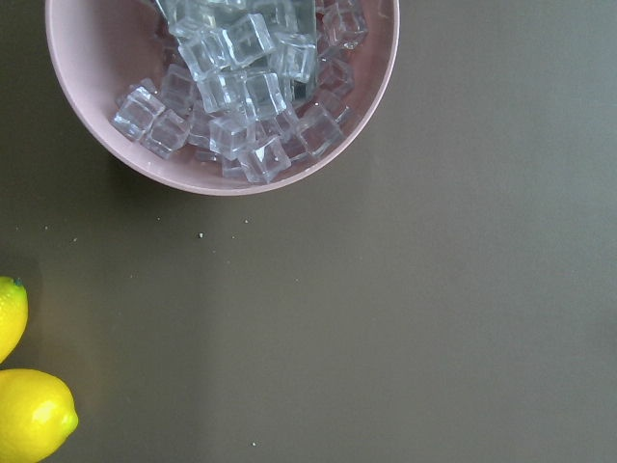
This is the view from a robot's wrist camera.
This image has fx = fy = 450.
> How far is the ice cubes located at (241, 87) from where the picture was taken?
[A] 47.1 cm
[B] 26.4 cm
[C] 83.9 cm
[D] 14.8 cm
[B]
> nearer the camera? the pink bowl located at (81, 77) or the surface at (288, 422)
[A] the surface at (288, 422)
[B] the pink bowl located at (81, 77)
[B]
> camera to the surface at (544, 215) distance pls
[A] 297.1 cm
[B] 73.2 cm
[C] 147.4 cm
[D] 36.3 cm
[D]
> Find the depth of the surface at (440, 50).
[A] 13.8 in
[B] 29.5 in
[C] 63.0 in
[A]
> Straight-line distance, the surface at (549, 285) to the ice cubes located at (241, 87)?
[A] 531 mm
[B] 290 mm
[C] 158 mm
[B]
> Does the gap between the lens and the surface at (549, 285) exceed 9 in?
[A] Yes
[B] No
[A]
